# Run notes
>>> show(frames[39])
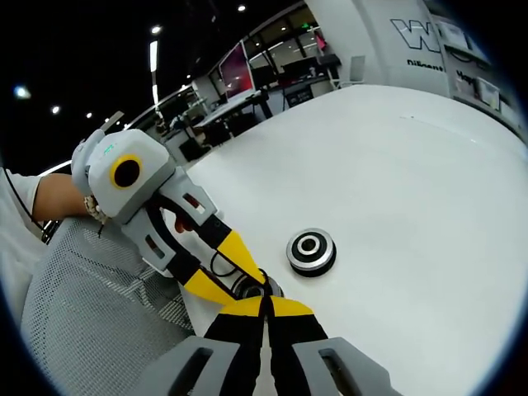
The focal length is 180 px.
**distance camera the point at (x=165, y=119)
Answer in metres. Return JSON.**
{"estimate_m": 2.87}

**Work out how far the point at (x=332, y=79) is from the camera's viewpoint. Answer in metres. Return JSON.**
{"estimate_m": 1.70}

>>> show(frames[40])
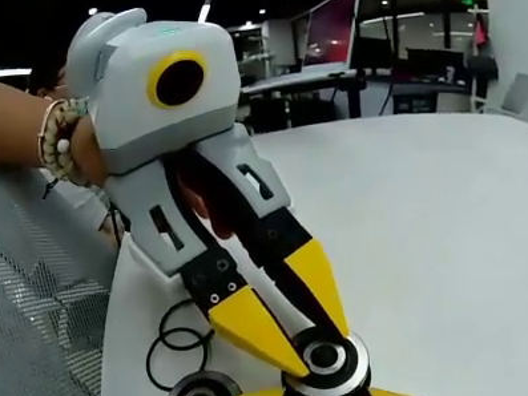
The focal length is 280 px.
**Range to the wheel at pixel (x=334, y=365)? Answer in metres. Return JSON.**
{"estimate_m": 0.10}

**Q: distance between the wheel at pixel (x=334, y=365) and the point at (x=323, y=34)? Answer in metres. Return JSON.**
{"estimate_m": 0.81}

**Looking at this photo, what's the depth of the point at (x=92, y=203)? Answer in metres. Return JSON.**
{"estimate_m": 0.56}

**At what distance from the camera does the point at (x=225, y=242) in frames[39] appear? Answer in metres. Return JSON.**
{"estimate_m": 0.13}

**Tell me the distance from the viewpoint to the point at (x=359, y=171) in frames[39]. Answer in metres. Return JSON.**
{"estimate_m": 0.21}

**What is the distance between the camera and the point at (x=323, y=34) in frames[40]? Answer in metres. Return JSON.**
{"estimate_m": 0.70}

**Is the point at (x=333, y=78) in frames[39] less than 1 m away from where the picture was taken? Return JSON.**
{"estimate": false}

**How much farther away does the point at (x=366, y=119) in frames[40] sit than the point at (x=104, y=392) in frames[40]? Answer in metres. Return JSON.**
{"estimate_m": 0.49}

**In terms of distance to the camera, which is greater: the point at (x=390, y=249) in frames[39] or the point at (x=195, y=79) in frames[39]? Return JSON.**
{"estimate": "point at (x=195, y=79) in frames[39]"}

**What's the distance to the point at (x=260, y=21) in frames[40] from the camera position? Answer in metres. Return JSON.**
{"estimate_m": 4.72}

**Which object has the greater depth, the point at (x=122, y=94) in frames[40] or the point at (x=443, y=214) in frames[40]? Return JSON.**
{"estimate": "point at (x=443, y=214) in frames[40]"}

